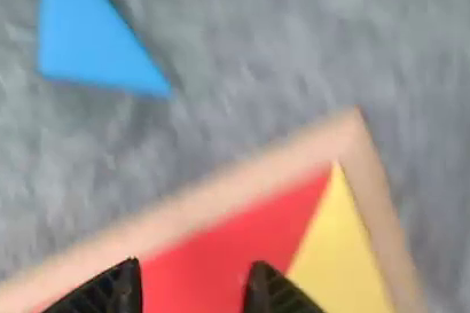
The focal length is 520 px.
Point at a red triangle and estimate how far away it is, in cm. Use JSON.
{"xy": [205, 278], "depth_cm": 16.1}
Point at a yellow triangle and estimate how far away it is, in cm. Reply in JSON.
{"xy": [343, 266], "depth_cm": 16.3}
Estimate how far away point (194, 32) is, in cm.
14.0
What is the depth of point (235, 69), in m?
0.144
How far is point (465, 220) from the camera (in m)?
0.164
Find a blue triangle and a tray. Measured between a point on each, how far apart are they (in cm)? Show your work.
Blue triangle: at (85, 36), depth ≈ 13.4 cm
Tray: at (182, 211), depth ≈ 15.4 cm
Offset across the image ≈ 5.2 cm
Depth offset = 15.4 - 13.4 = 2.0 cm
Total distance = sqrt(offset across the image^2 + depth offset^2) = sqrt(5.2^2 + 2.0^2) = 5.6 cm
